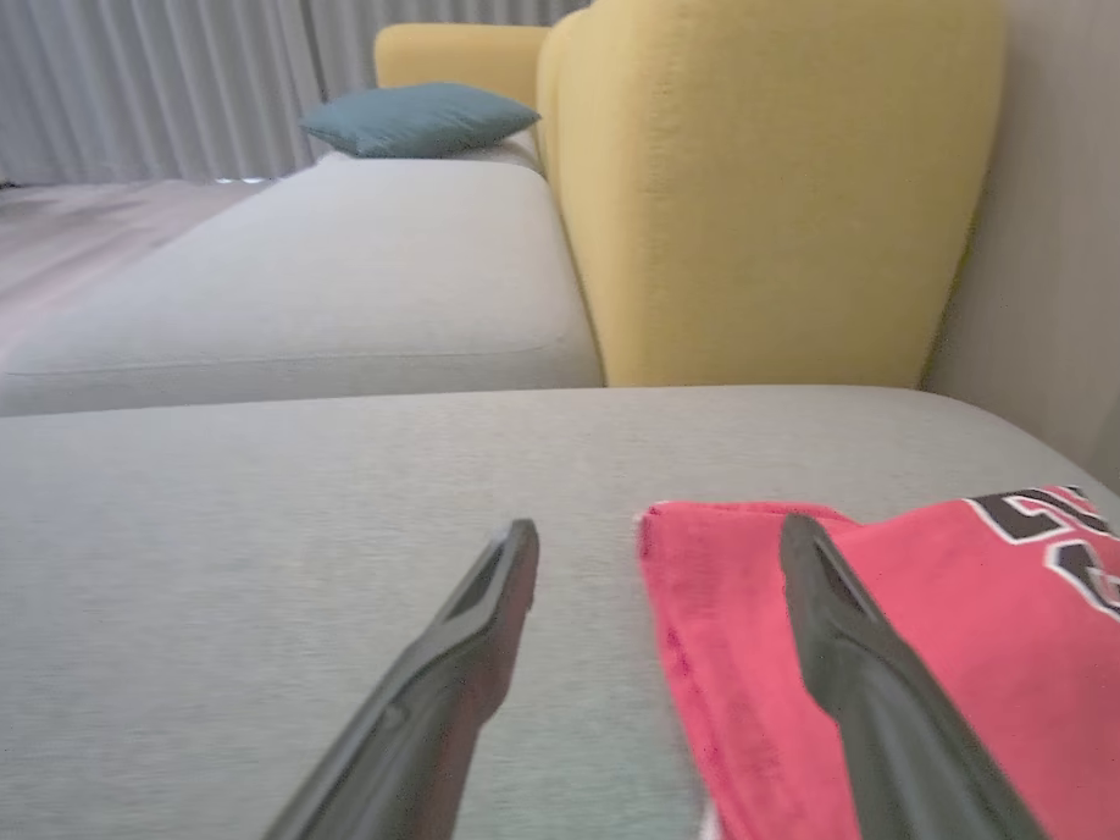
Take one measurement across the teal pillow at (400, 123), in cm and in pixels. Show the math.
Actual size ≈ 55.8 cm
Edges: (308, 134), (530, 109)
Size in the image = √((530 - 308)² + (134 - 109)²) = 223 px
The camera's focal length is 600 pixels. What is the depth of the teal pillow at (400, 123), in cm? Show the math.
Depth = focal length × actual size / size in the image = 600 × 55.8 / 223 = 150.1 cm
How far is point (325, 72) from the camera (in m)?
2.94
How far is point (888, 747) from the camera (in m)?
0.07
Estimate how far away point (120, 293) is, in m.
0.58
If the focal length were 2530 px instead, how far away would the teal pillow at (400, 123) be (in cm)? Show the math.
Depth = focal length × actual size / size in the image = 2530 × 55.8 / 223 = 633.1 cm
